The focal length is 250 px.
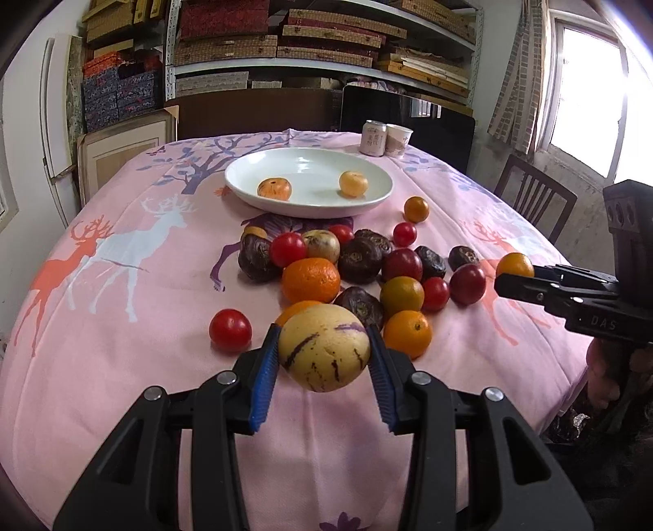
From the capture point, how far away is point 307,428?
0.410 ft

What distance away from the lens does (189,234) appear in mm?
264

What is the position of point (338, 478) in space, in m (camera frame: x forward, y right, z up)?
(0.094, 0.008, -0.106)

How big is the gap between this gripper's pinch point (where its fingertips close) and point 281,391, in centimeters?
5.4

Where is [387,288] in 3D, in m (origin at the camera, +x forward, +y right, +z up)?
(0.192, 0.051, -0.016)

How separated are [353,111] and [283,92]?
384mm

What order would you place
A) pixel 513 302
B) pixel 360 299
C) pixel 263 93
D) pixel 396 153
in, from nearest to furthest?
pixel 360 299
pixel 513 302
pixel 396 153
pixel 263 93

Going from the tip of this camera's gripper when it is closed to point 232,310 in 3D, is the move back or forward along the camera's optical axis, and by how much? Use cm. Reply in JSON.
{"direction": "forward", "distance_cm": 3.4}

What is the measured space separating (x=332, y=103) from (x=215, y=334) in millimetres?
1368

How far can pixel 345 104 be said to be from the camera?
43.19 inches

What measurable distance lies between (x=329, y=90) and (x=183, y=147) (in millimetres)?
938

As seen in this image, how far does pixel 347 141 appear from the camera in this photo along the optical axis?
0.665 meters

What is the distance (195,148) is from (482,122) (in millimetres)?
1770

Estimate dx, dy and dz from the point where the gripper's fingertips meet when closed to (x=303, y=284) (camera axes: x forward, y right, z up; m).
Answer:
(0.050, -0.013, 0.024)

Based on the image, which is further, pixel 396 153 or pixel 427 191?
pixel 396 153

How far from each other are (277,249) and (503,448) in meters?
0.193

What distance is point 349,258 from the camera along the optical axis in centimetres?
23.1

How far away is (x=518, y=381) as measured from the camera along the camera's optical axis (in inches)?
5.70

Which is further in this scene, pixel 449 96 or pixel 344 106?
pixel 449 96

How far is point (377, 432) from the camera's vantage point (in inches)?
4.79

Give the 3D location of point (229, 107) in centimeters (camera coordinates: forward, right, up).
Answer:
(101.8, -47.1, 82.0)

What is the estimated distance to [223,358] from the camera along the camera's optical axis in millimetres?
159

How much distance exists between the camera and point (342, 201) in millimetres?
346

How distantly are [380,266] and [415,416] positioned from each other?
0.175 metres

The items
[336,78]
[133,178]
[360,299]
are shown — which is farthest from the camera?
[336,78]

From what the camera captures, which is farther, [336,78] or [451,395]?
[336,78]

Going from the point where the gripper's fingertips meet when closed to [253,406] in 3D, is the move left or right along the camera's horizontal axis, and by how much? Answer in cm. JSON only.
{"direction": "left", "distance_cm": 2.1}
